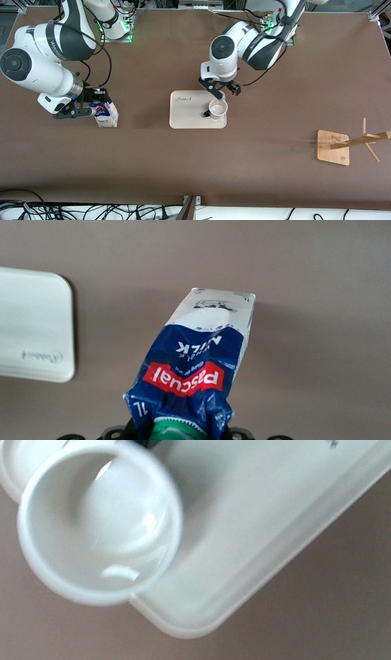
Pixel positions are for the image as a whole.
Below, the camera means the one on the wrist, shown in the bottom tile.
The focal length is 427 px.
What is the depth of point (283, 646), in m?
0.36
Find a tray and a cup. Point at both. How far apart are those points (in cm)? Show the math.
Tray: at (290, 455), depth ≈ 31.5 cm
Cup: at (100, 524), depth ≈ 32.6 cm
Offset in the image plane ≈ 15.1 cm
Depth offset = 32.6 − 31.5 = 1.1 cm
Straight-line distance = √(offset in the image plane² + depth offset²) = √(15.1² + 1.1²) = 15.1 cm
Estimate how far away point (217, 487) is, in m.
0.32
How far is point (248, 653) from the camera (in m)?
0.36
